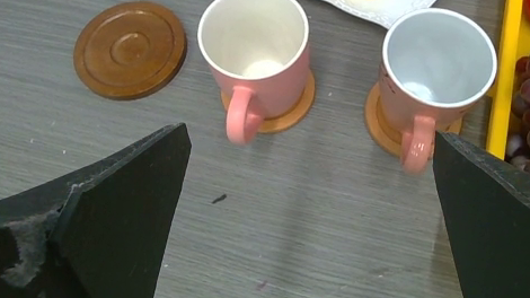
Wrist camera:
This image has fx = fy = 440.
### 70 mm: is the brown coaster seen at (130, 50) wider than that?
yes

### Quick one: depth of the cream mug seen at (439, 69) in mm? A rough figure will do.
379

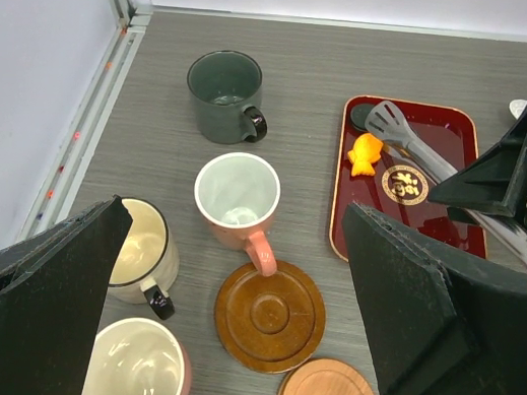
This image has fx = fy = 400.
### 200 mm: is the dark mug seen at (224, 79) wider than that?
no

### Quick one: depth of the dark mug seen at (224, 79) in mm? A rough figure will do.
525

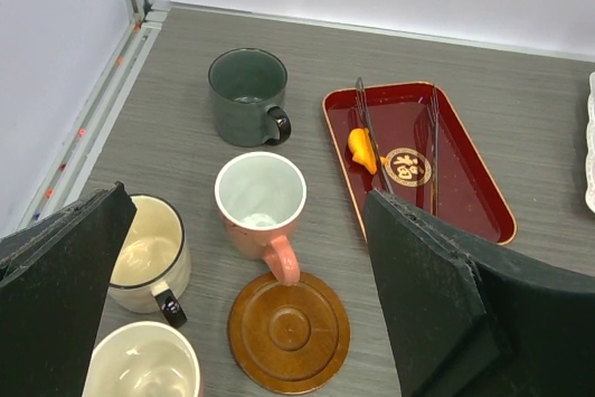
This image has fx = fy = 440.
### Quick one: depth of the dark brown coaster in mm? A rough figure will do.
397

